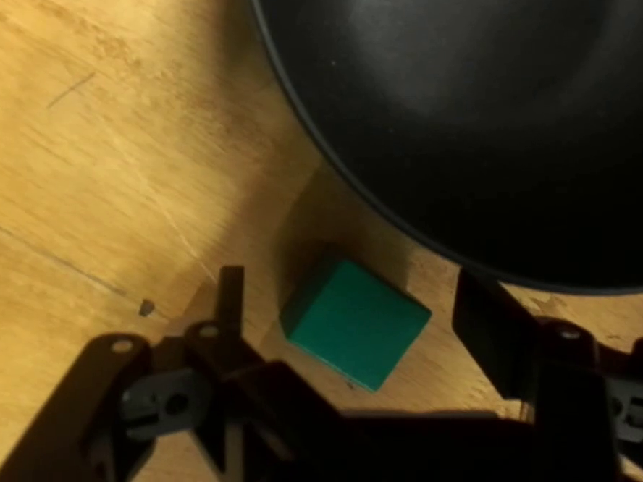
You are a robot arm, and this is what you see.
> The green block less wide than 2 cm?
no
> Range to the black bowl? Answer in a sentence.
That's 17.0 cm.
> Next, the distance between the black bowl @ [479, 106] and the green block @ [359, 326]. Tell me briefly.
About 8.0 cm, straight-line.
> Find the depth of the green block. Answer in a sentence.
Its depth is about 16.5 cm.
